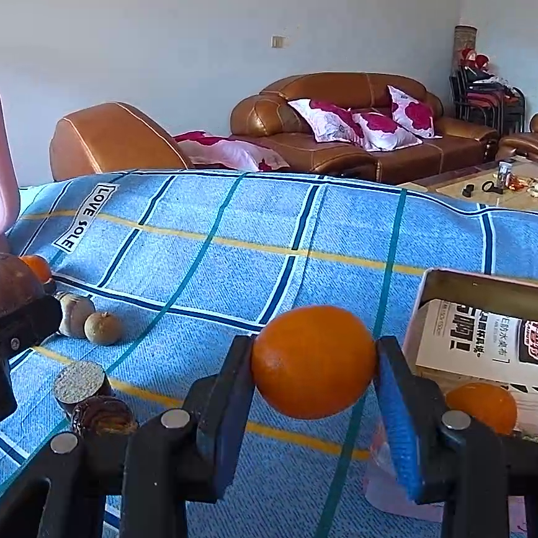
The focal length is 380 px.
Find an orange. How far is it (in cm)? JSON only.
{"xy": [312, 356], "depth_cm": 10.3}
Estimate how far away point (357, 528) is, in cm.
13.5
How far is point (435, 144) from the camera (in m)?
2.646
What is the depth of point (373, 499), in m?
0.141
